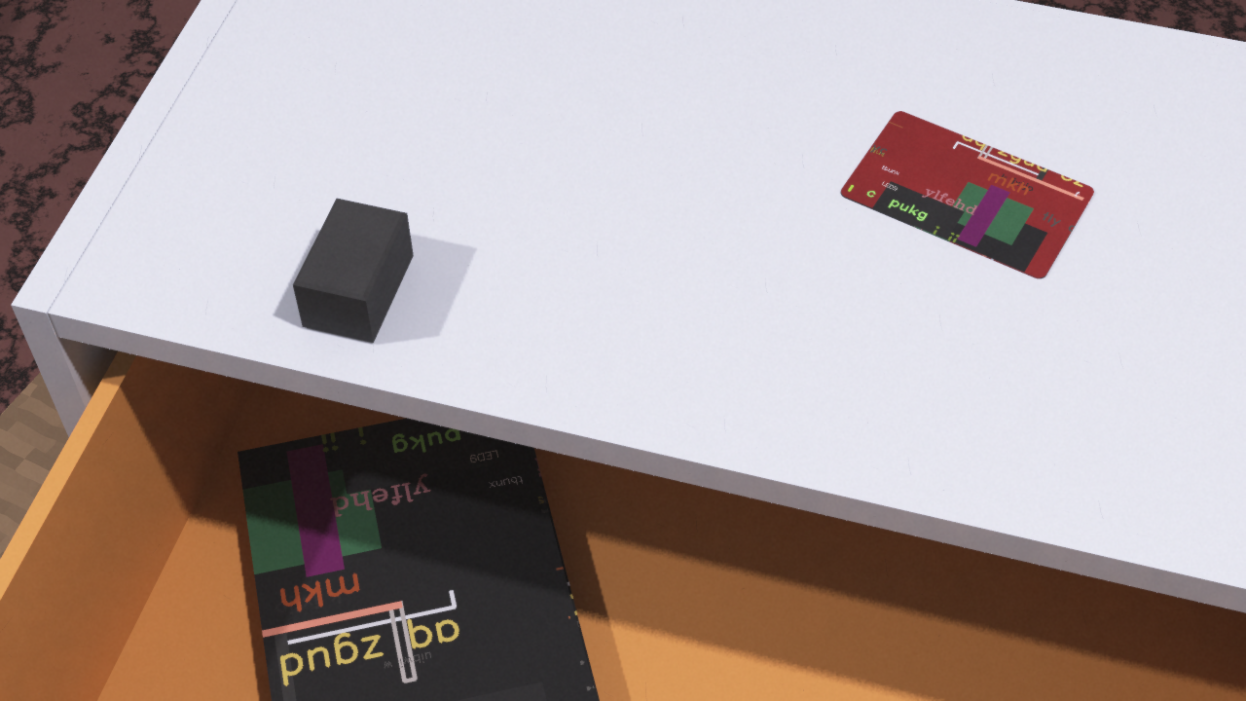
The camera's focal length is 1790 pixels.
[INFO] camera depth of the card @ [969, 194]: 69.8 cm.
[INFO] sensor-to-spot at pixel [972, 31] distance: 75.5 cm.
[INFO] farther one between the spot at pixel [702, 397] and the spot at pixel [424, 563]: The spot at pixel [424, 563].
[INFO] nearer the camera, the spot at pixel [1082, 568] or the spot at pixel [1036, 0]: The spot at pixel [1082, 568].
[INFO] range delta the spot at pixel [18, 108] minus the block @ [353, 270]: 177.5 cm.
